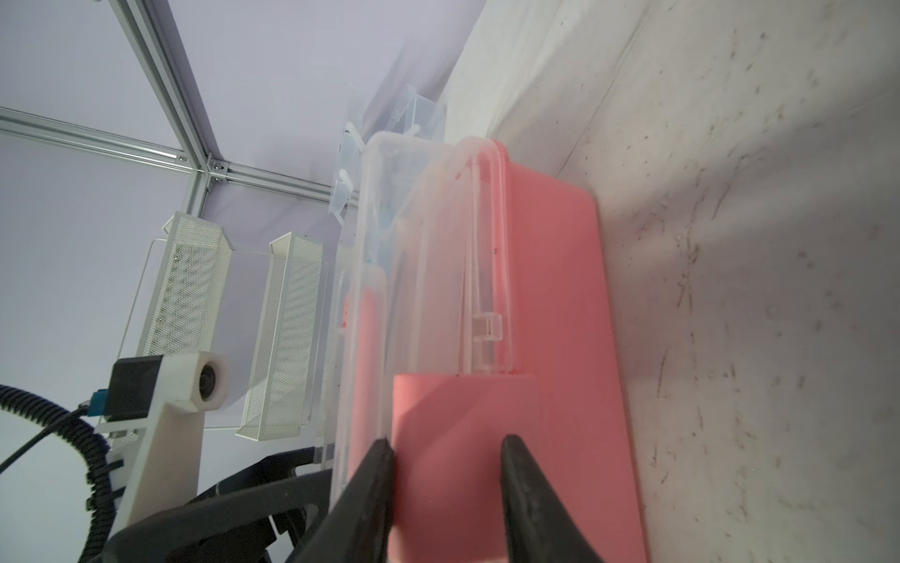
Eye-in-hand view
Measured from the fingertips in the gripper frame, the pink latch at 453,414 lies 2 mm right, 14 mm up and 2 mm forward.
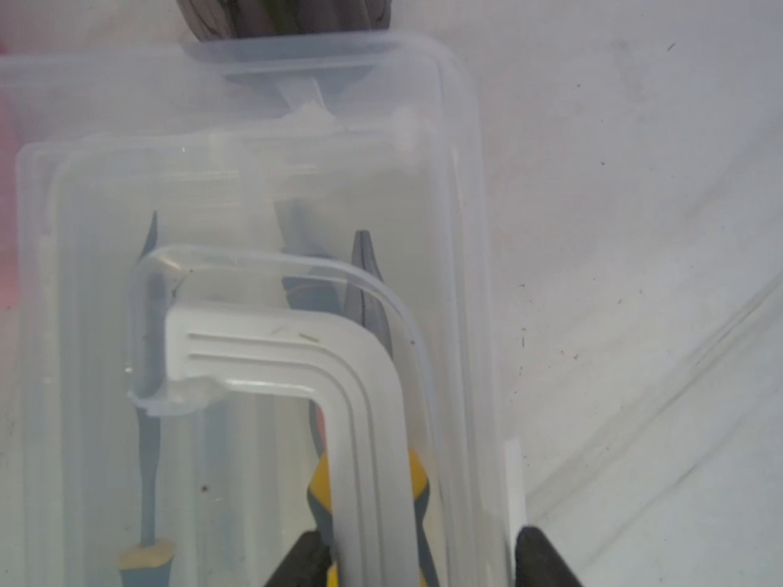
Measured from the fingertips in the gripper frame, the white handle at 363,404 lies 13 mm left, 28 mm up and 15 mm forward.
